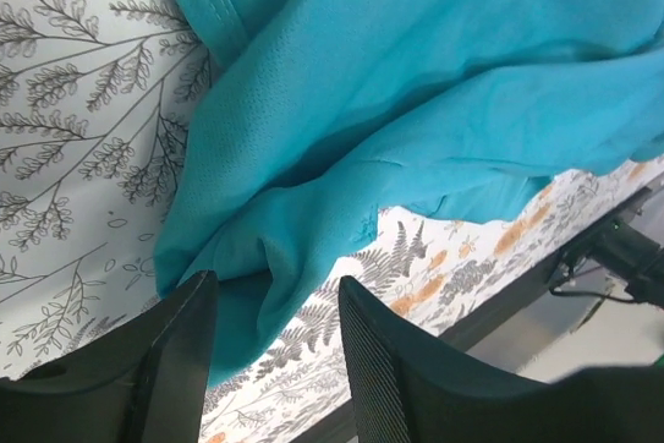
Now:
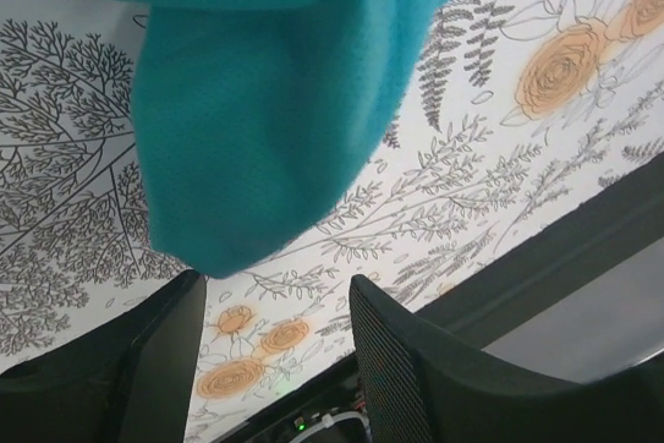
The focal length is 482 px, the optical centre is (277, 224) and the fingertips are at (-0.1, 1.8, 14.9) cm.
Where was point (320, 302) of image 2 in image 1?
[257, 430]
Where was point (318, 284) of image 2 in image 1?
[262, 418]
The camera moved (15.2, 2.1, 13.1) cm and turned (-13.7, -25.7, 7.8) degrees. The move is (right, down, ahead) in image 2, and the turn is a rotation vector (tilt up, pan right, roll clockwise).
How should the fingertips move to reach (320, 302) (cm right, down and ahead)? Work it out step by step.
Same point in image 1: (257, 430)
Lens distortion: small
With the camera's turn undone = (257, 430) rotated by (13.7, 25.7, -7.8) degrees = (501, 301)
Disparity in x = 501 - 320 = 181 px
Pixels from centre = 501 - 277 = 224 px
Depth = (focal length × move right - pixels from centre × move ahead) / disparity = (482 × 15.2 - 224 × 13.1) / 181 = (7326.4 - 2934.4) / 181 = 4392 / 181 = 24.3 cm
Right of the camera = (x - centre x) × depth / focal length = (320 - 277) × 24.3 / 482 = 2.2 cm
Down from the camera = (y - centre y) × depth / focal length = (302 - 224) × 24.3 / 482 = 3.9 cm
Offset = (right, down, depth) - fingertips = (2.2, 3.9, 24.3) - (-0.1, 1.8, 14.9) = (2.3, 2.1, 9.4) cm
Between the fingers? no
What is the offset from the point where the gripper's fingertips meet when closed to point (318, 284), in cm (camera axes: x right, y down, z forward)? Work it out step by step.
Same point in image 1: (262, 418)
Lens distortion: small
With the camera's turn undone = (262, 418) rotated by (13.7, 25.7, -7.8) degrees = (505, 290)
Disparity in x = 505 - 318 = 187 px
Pixels from centre = 505 - 277 = 228 px
Depth = (focal length × move right - pixels from centre × move ahead) / disparity = (482 × 15.2 - 228 × 13.1) / 187 = (7326.4 - 2986.8) / 187 = 4339.6 / 187 = 23.2 cm
Right of the camera = (x - centre x) × depth / focal length = (318 - 277) × 23.2 / 482 = 2.0 cm
Down from the camera = (y - centre y) × depth / focal length = (284 - 224) × 23.2 / 482 = 2.9 cm
Offset = (right, down, depth) - fingertips = (2.0, 2.9, 23.2) - (-0.1, 1.8, 14.9) = (2.1, 1.1, 8.3) cm
Between the fingers? no
